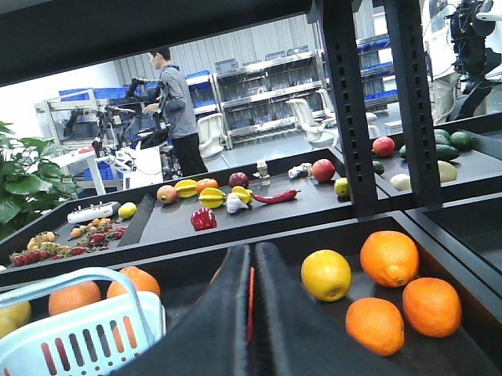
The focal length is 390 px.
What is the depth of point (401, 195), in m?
0.870
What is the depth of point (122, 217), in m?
1.548
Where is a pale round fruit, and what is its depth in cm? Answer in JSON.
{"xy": [8, 325], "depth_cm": 73.4}
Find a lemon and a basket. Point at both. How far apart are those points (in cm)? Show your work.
Lemon: pixel (326, 276), depth ~ 65.3 cm
Basket: pixel (72, 342), depth ~ 54.5 cm
Difference across the image ~ 38.0 cm
Depth difference = 65.3 - 54.5 = 10.8 cm
Straight-line distance = sqrt(difference across the image**2 + depth difference**2) = sqrt(38.0**2 + 10.8**2) = 39.5 cm
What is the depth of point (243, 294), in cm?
8.8
